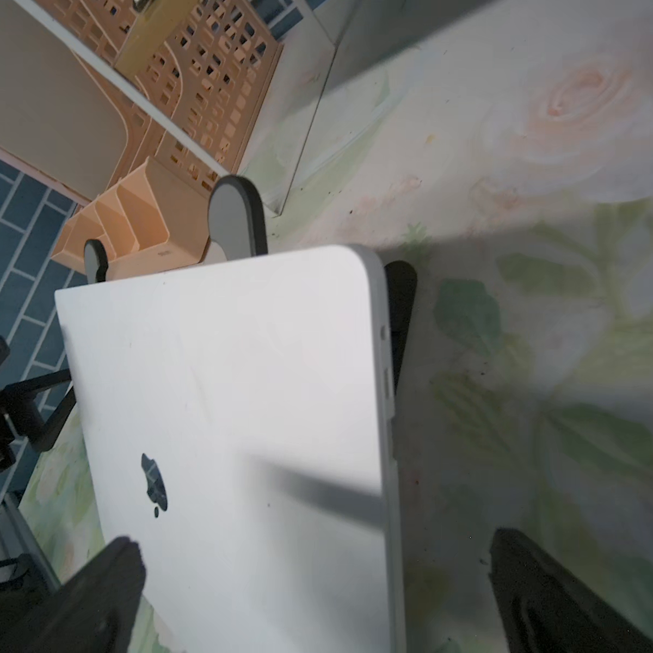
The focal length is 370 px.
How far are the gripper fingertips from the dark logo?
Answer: 14cm
